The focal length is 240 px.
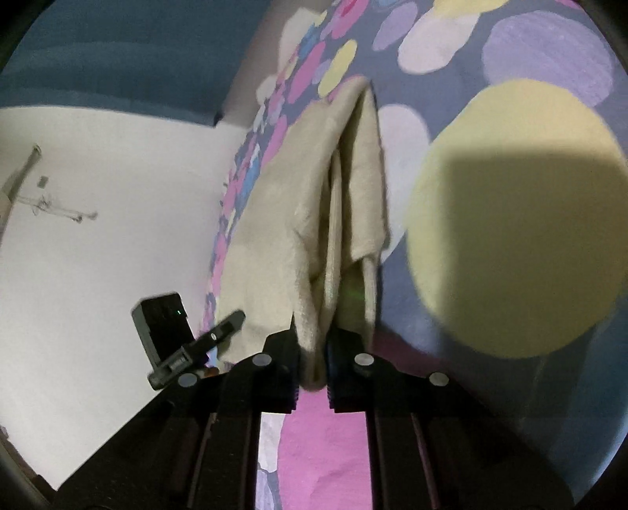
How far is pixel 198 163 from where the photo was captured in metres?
1.103

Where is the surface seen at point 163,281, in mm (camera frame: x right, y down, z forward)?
(-791, 157, 1093)

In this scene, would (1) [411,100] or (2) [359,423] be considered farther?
(1) [411,100]

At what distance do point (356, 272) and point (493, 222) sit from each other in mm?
78

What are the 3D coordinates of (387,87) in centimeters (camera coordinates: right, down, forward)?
(5.7, -12.7, 14.8)

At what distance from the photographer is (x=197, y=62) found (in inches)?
19.39

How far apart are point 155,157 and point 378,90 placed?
1.302m

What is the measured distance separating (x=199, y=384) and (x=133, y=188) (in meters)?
1.499

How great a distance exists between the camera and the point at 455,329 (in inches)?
2.96

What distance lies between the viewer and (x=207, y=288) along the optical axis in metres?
1.081

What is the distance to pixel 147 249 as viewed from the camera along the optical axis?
1078 millimetres

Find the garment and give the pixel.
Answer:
[283,204]

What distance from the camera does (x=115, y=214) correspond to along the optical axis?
1.003 meters

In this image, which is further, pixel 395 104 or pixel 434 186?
pixel 395 104

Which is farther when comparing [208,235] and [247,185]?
[208,235]

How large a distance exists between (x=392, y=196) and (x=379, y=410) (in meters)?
0.105

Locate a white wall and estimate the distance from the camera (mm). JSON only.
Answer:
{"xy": [118, 196], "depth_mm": 1025}

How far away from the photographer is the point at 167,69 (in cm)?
48.3

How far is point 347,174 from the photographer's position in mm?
150
